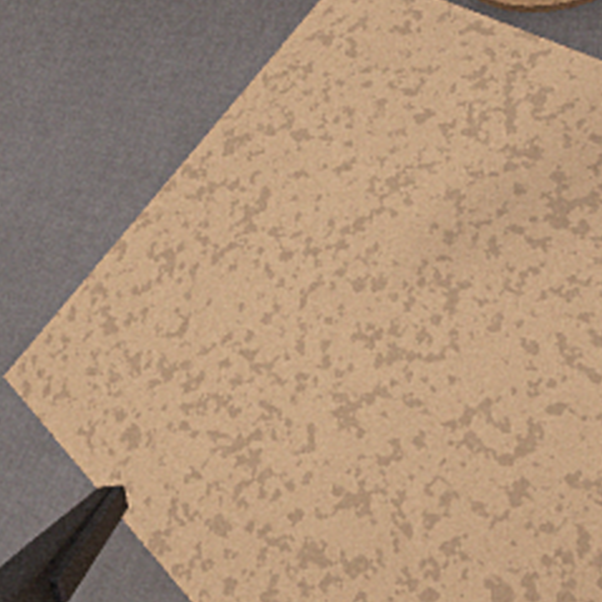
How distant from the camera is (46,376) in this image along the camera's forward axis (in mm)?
195

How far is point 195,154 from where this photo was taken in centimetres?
20.2

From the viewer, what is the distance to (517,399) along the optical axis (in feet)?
0.429

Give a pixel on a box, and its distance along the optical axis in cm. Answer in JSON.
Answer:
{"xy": [515, 431], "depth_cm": 12.9}

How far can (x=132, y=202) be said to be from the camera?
306 mm

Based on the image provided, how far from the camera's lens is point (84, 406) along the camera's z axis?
185 millimetres

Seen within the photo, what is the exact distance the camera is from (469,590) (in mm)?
123
